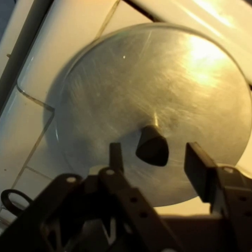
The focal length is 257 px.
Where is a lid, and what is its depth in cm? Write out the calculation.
Position in the image: (163, 87)
Edges: (71, 72), (243, 151)
Apparent size = √((243 − 71)² + (151 − 72)²) = 189 px
Actual size ≈ 14.8 cm
Depth = focal length × actual size ÷ apparent size = 257 × 14.8 ÷ 189 = 20.1 cm
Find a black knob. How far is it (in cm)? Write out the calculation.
Position in the image: (152, 148)
Edges: (149, 164), (157, 131)
Apparent size = √((157 − 149)² + (164 − 131)²) = 34 px
Actual size ≈ 2.3 cm
Depth = focal length × actual size ÷ apparent size = 257 × 2.3 ÷ 34 = 17.4 cm
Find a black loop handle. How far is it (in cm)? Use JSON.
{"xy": [5, 200], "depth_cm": 22.1}
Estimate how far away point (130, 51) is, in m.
0.178
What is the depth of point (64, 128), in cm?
21.2
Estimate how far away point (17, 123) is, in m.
0.232
